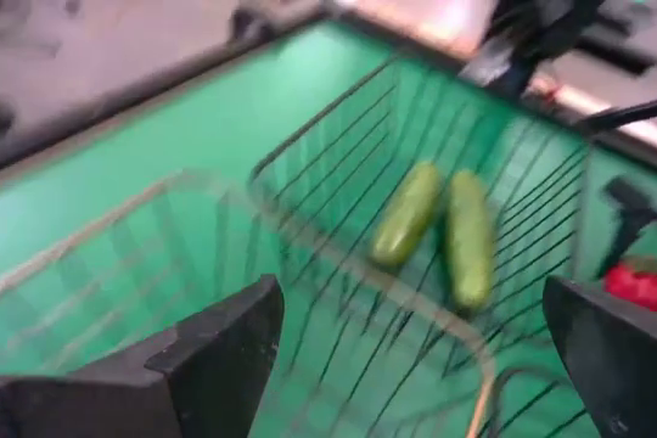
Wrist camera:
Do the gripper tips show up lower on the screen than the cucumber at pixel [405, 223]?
Yes
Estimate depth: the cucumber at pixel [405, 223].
0.37 metres
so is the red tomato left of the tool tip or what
No
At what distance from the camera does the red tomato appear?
0.38 metres
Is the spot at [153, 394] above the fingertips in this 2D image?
No
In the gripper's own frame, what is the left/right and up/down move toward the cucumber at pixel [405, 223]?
Right 0.01 metres, down 0.07 metres
